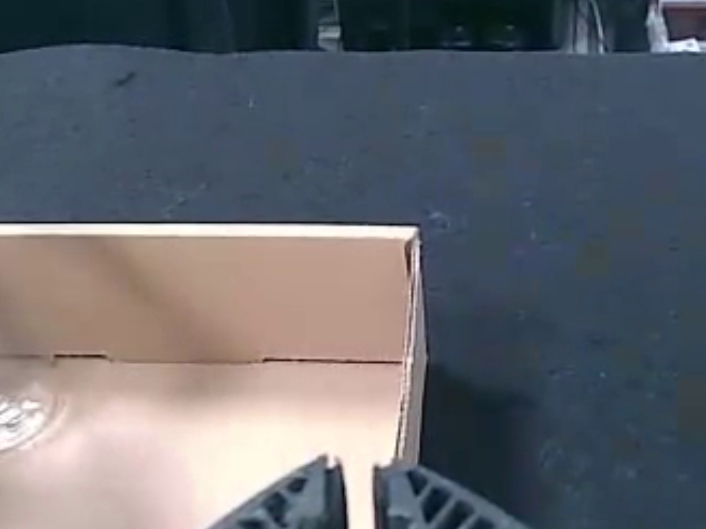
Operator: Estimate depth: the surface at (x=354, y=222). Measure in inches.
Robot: Approximately 13.1in.
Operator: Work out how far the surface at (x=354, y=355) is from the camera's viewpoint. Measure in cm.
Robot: The depth is 28.5cm.
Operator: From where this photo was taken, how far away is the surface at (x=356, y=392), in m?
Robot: That's 0.279m.
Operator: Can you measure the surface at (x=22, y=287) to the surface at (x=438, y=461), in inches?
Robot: Looks like 5.0in.
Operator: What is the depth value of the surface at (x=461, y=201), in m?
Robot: Around 0.335m.
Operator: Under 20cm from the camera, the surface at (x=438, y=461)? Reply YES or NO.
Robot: NO.
